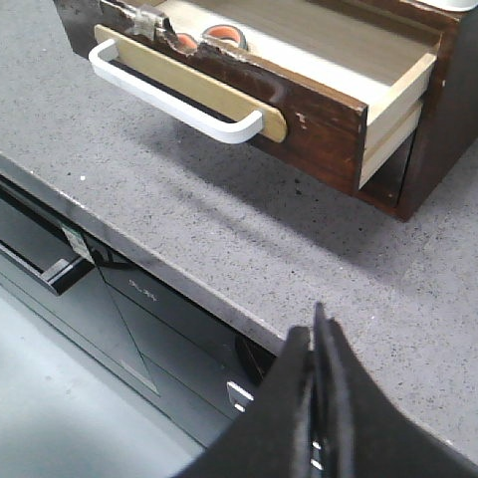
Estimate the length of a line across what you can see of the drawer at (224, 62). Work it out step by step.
Real size ≈ 27.4 cm
Edges: (96, 26), (419, 118)
Apparent size = √((419 - 96)² + (118 - 26)²) = 336 px
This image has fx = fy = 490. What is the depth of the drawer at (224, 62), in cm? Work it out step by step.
Distance = focal length · real size / apparent size = 490 · 27.4 / 336 = 40.0 cm
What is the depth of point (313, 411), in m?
0.087
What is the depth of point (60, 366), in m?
1.281
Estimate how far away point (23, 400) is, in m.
1.220
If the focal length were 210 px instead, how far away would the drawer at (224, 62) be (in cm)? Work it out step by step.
Distance = focal length · real size / apparent size = 210 · 27.4 / 336 = 17.1 cm
